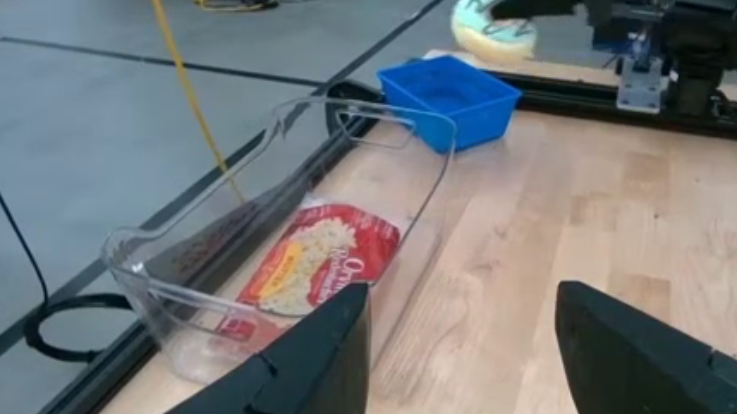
fingertips to the red food packet at x=334, y=248 along approach axis = 318 mm
Camera frame vertical offset sign from the gripper axis for the donut at x=499, y=42 = up
gripper approach offset of the donut at x=499, y=42 = 436 mm
the donut at x=499, y=42 horizontal side vs hand = right
the red food packet at x=334, y=248 horizontal side vs hand = left
